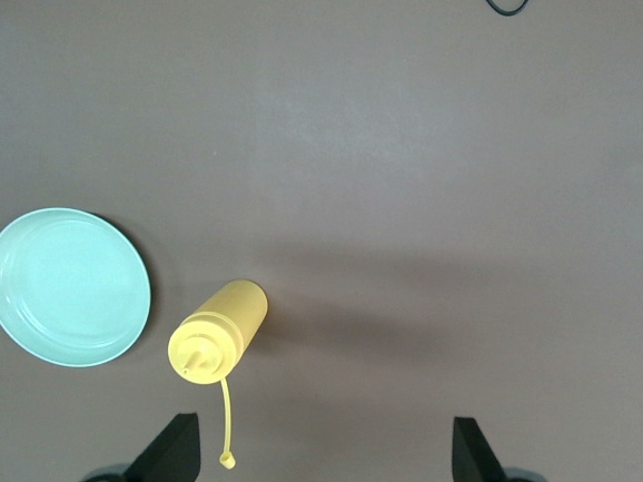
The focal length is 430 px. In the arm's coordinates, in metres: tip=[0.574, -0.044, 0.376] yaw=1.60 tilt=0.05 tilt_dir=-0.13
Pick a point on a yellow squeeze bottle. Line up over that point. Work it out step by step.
Yellow squeeze bottle: pixel (208, 344)
Going straight down, the gripper lands at: (349, 266)
Error right in the picture: about -0.122 m
Error up in the picture: about -0.042 m
Picture right, in the arm's axes = (cos(yaw), sin(yaw)) = (cos(1.60), sin(1.60)) = (-0.029, 1.000)
Picture up, in the arm's axes = (-sin(yaw), cos(yaw)) = (-1.000, -0.029)
Move = error right * picture right + error up * picture up = -0.122 * (-0.029, 1.000) + (-0.042) * (-1.000, -0.029) = (0.046, -0.121) m
Goal = tip + move = (0.574, -0.044) + (0.046, -0.121) = (0.620, -0.165) m
Length of the move = sqrt(0.046^2 + (-0.121)^2) = 0.129 m
Already lined up (within 0.02 m)? 0.129 >= 0.02, so no
